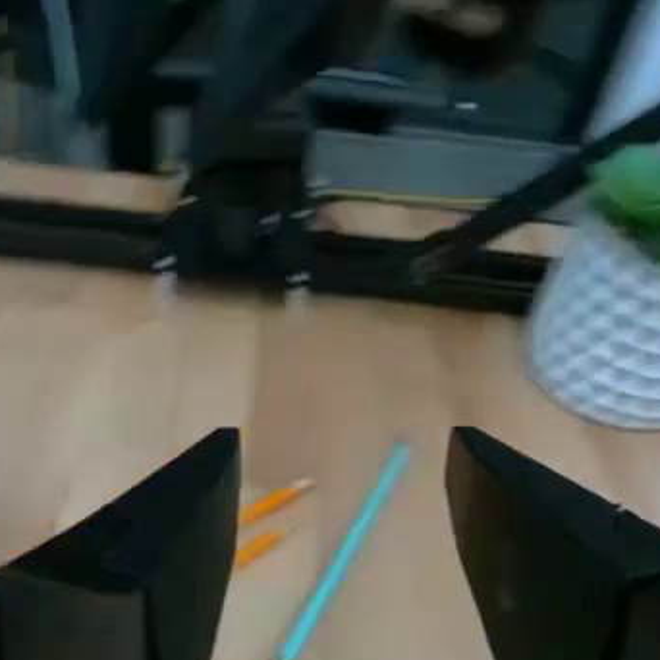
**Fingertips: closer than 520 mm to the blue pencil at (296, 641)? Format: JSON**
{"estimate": true}

